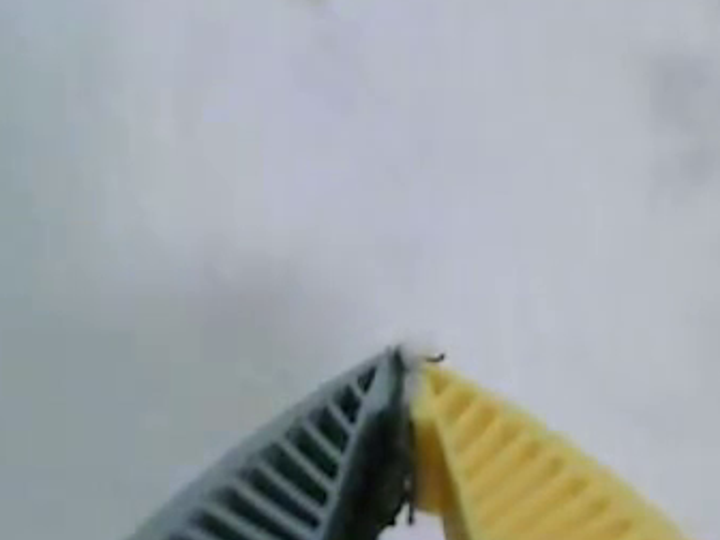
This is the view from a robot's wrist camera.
Operator: Which has more distance from the camera: the point at (697, 369) or the point at (421, 401)?
Robot: The point at (697, 369)
Operator: what is distance of the point at (322, 376) to the camera
[cm]
Robot: 16.3 centimeters
Operator: What's nearer the camera in this picture, the point at (106, 268) or the point at (393, 373)?
Robot: The point at (393, 373)
Operator: depth check: the point at (618, 86) beyond the point at (517, 425)? Write 1 for yes and 0 for no.
Robot: 1
Operator: For the log: distance between the point at (106, 268) and the point at (697, 369)? [cm]
Robot: 10.0 centimeters
